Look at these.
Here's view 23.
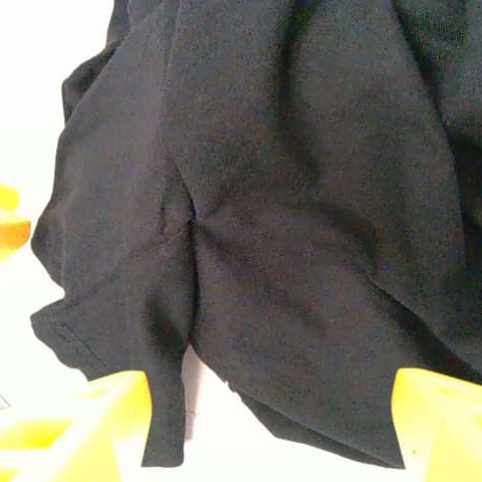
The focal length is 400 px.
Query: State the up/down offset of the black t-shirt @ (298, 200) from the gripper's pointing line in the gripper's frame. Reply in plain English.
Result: 1.3 centimetres up relative to the gripper axis.
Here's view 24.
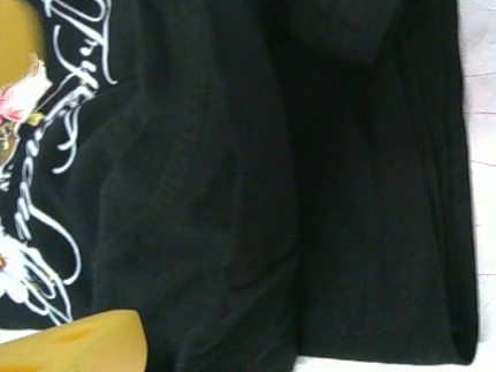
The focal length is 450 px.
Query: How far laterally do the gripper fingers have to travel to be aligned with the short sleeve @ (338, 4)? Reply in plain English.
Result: Just about 0.6 centimetres to the right.
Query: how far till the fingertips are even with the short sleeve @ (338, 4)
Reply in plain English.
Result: 10.0 centimetres more.
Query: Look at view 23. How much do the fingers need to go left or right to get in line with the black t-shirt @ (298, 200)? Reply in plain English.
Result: I'd say 1.3 centimetres to the right.
